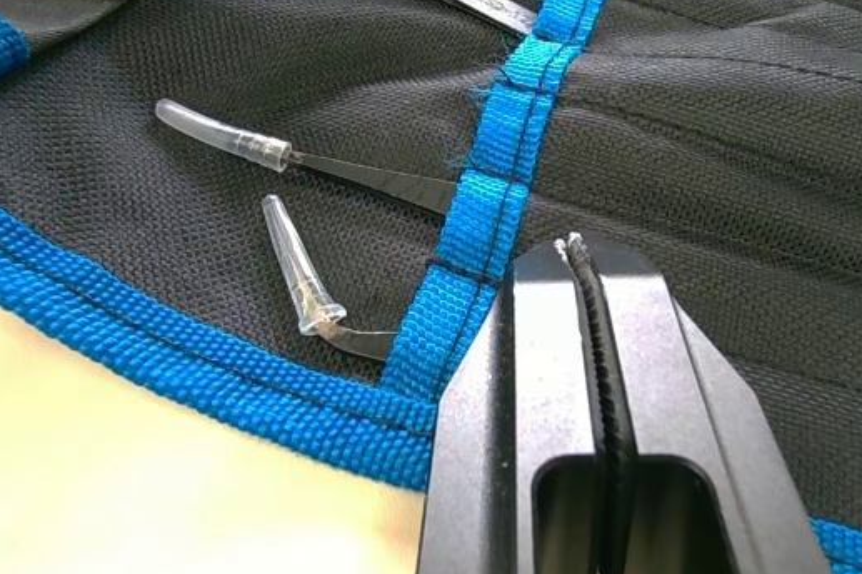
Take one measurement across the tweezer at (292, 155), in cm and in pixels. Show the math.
Actual span: about 5.6 cm
Edge pixels: (158, 116), (449, 201)
Span in the image = sqrt((449 - 158)^2 + (201 - 116)^2) = 303 px
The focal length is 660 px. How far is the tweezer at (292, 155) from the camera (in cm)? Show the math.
Depth = focal length * actual span / span in the image = 660 * 5.6 / 303 = 12.2 cm
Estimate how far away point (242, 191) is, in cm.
11.4
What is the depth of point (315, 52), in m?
0.12
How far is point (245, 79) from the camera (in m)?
0.12
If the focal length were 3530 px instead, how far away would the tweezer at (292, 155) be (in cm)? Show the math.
Depth = focal length * actual span / span in the image = 3530 * 5.6 / 303 = 65.2 cm
